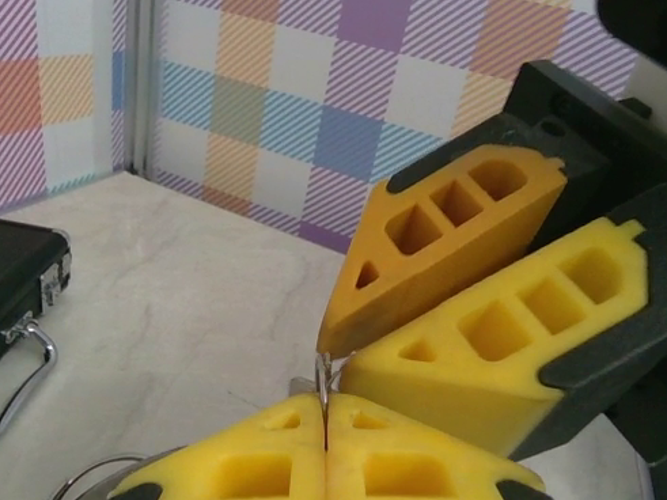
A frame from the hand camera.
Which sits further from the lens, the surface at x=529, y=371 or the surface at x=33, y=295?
The surface at x=33, y=295.
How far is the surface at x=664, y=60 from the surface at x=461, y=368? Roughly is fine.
About 3 inches.
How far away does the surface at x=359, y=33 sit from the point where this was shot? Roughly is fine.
About 26 inches.
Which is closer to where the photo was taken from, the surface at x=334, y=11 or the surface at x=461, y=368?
The surface at x=461, y=368.
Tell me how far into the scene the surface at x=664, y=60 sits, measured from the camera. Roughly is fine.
About 4 inches.
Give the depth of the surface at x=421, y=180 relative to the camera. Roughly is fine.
About 5 inches.
